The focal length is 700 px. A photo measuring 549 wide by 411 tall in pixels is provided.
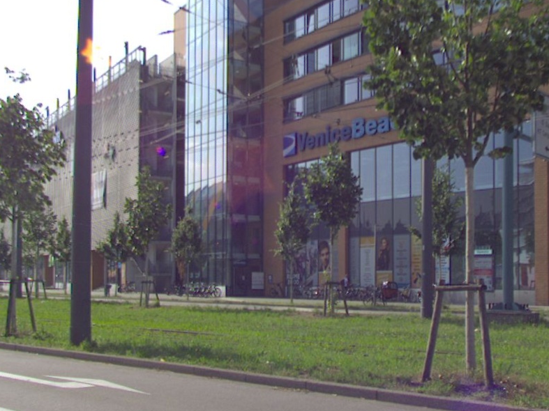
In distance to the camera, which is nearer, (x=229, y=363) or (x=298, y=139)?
(x=229, y=363)

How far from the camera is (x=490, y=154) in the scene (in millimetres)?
8362

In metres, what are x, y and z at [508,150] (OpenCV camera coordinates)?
(2.80, -0.63, 8.37)

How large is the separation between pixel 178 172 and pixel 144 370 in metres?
63.3

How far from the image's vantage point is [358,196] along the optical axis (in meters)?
25.0

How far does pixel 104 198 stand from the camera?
75.4m

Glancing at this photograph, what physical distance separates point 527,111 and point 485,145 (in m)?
0.60

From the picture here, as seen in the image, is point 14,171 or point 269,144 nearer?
point 14,171

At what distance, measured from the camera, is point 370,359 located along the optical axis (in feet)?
40.3

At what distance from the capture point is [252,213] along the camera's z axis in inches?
2373

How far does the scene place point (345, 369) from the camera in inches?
386

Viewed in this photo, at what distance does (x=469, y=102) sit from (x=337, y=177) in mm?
16772

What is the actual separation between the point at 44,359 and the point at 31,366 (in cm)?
97

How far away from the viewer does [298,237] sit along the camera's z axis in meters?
41.4

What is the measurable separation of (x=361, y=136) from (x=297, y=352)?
36499 millimetres

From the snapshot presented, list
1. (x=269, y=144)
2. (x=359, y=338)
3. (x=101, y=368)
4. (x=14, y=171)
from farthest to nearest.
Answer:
(x=269, y=144), (x=359, y=338), (x=14, y=171), (x=101, y=368)

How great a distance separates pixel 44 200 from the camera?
16139 mm

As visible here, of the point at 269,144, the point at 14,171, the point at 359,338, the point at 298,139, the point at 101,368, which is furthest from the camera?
the point at 269,144

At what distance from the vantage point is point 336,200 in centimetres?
2474

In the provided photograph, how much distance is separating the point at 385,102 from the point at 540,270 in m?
33.1

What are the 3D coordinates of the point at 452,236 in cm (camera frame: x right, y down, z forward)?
(902, 154, 3532)

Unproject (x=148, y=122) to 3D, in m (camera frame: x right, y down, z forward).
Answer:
(-12.79, -8.14, 71.19)

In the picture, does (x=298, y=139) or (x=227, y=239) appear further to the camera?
(x=227, y=239)
